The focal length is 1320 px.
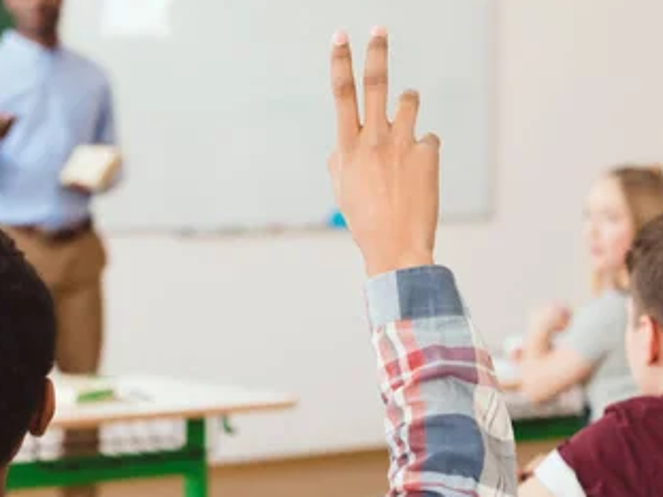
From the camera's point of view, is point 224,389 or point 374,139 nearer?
point 374,139

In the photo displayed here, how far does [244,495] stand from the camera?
4.92m

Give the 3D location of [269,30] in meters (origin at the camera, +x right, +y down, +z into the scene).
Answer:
(-0.25, -0.87, 5.25)

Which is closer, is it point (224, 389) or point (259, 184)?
point (224, 389)

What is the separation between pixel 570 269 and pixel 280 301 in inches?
56.7

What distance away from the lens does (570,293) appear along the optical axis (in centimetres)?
600

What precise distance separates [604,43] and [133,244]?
2.36 meters

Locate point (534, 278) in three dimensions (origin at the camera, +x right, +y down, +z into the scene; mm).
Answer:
(893, 132, 5927)

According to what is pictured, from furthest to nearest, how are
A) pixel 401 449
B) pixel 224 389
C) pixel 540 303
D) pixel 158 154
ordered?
1. pixel 540 303
2. pixel 158 154
3. pixel 224 389
4. pixel 401 449

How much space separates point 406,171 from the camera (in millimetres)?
809

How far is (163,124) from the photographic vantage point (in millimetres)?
5075

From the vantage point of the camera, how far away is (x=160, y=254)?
5.08 metres

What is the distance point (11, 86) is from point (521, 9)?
2495 millimetres

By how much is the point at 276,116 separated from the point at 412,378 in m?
4.57

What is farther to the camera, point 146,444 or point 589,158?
point 589,158

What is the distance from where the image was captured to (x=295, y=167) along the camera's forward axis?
5349 mm

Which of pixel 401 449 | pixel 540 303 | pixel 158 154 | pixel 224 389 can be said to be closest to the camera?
pixel 401 449

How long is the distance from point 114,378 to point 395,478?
265 cm

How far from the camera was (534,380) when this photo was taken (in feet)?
8.94

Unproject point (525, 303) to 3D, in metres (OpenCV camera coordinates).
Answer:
(0.85, 0.24, 5.92)

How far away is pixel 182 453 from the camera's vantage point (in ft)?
10.3

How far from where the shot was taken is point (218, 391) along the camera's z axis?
10.8ft

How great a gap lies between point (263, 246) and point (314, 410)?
72 centimetres
